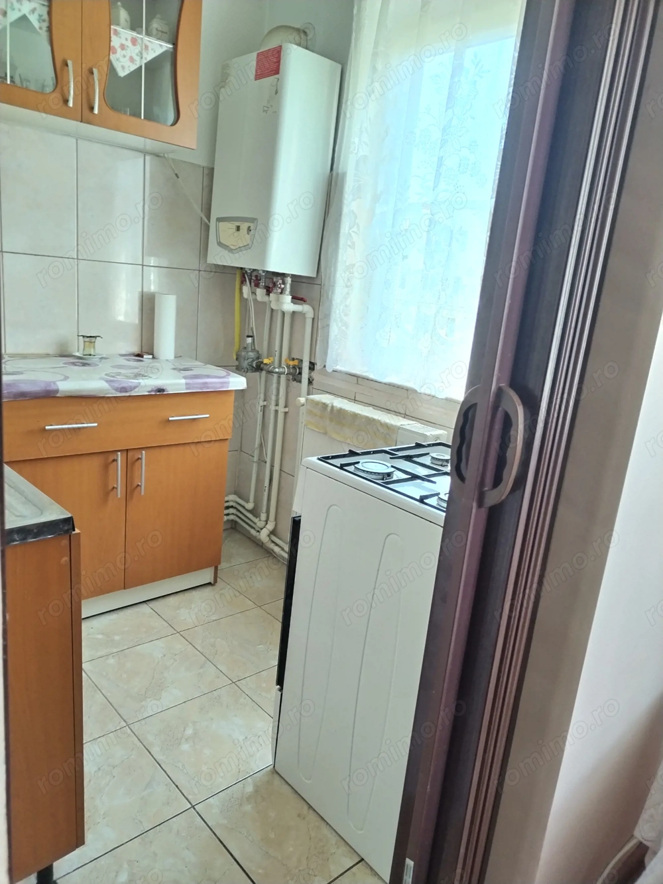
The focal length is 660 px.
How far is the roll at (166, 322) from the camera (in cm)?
262.7
